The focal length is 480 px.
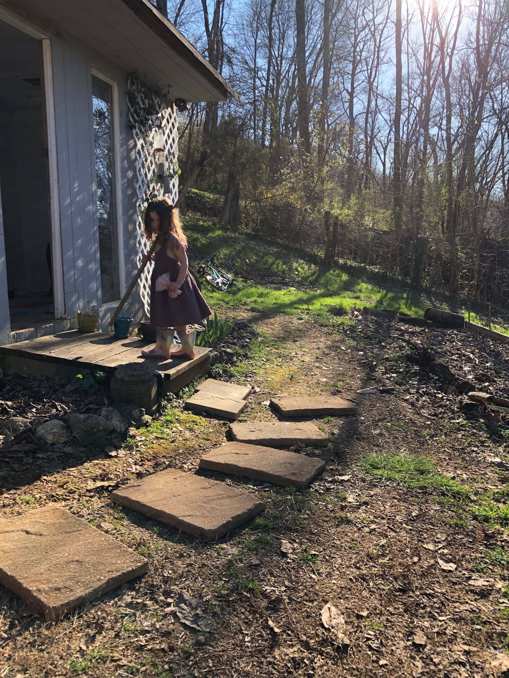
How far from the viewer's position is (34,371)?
14.0 feet

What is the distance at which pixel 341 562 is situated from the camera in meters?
2.44

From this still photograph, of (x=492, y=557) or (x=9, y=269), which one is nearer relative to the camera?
(x=492, y=557)

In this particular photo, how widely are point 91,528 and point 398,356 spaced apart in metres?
4.93

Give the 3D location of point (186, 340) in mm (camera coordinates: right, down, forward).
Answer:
(-674, 14, 4781)

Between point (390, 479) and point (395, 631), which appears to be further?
point (390, 479)

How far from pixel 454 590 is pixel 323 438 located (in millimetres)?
1724

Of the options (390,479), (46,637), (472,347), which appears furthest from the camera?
(472,347)

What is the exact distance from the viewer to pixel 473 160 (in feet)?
45.6

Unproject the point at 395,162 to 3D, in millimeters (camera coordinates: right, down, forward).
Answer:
(5240, -6593, 18016)

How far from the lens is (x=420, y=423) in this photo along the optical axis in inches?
179

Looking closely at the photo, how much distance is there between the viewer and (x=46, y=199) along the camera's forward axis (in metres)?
7.42

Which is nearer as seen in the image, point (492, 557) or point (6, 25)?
point (492, 557)

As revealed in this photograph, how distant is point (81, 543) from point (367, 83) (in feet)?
89.6

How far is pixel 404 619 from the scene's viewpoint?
2.08m

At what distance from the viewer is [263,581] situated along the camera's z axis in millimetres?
2252

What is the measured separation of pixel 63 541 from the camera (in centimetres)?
232

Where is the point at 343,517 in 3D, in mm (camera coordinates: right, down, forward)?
(529, 1059, 2867)

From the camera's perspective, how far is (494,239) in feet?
41.5

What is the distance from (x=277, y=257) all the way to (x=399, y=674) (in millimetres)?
13676

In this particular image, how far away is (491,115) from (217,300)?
1083 centimetres

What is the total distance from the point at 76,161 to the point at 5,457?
132 inches

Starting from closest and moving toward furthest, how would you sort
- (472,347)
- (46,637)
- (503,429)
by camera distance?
(46,637) → (503,429) → (472,347)
